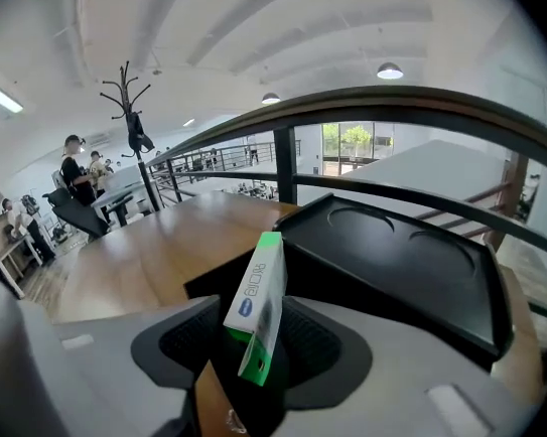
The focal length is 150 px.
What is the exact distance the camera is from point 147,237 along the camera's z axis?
0.332 metres

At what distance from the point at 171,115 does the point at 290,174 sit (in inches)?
189.03

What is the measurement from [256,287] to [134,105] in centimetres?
503.3

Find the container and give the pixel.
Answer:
(416, 262)

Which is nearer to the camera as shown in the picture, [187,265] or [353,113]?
[187,265]

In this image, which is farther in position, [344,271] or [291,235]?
[291,235]

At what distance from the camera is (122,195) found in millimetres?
1186

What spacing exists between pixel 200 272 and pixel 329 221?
0.691ft

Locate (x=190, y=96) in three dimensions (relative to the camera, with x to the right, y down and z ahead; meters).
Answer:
(-2.179, -3.467, 3.234)

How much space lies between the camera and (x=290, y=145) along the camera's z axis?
0.458 meters

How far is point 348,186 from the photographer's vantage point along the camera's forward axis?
0.413 metres

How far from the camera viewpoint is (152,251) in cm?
27.6

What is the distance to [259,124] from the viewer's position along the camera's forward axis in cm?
46.5

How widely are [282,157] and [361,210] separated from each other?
0.340 metres

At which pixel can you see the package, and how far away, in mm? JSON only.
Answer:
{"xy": [260, 302], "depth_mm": 90}

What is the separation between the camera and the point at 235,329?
7.5 cm

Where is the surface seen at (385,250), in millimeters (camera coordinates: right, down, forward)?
(117, 32, 142)

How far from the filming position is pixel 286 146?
0.461 meters

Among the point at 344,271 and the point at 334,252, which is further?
the point at 334,252
